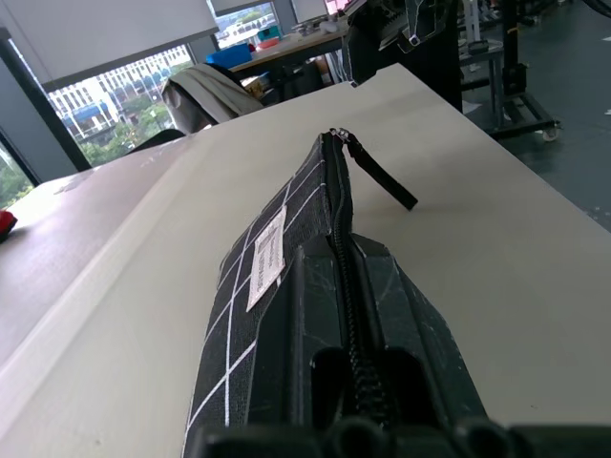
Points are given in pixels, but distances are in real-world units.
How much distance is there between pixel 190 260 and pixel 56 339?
0.10m

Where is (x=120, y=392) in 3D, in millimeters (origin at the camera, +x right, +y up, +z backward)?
(-97, -84, -199)

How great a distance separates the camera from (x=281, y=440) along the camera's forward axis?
5.2 centimetres

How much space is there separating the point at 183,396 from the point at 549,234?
0.669 ft

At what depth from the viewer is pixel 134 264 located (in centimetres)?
32.1

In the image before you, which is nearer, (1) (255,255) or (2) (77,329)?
(1) (255,255)

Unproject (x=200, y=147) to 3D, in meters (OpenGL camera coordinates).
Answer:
(-0.165, 0.141, -0.604)

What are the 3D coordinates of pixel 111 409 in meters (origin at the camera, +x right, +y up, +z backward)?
(-0.097, -0.089, -0.191)

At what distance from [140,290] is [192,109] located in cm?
87.2

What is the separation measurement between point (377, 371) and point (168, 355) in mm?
178

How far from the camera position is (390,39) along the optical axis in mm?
268

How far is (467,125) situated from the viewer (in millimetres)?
335

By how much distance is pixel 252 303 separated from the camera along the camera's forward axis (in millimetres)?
147

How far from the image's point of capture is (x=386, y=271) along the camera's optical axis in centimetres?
7.4

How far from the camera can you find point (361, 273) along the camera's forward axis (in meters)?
0.07

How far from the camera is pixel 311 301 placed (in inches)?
2.65

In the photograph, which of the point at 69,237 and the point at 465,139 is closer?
the point at 465,139

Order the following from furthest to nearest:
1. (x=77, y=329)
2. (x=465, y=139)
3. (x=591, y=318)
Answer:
(x=465, y=139)
(x=77, y=329)
(x=591, y=318)

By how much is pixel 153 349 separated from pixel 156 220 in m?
0.20

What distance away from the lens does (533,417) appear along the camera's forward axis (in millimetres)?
127

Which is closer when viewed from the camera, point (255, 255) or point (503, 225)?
point (255, 255)

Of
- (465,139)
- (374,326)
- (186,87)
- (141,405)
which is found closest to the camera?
(374,326)

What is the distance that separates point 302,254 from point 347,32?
246 millimetres
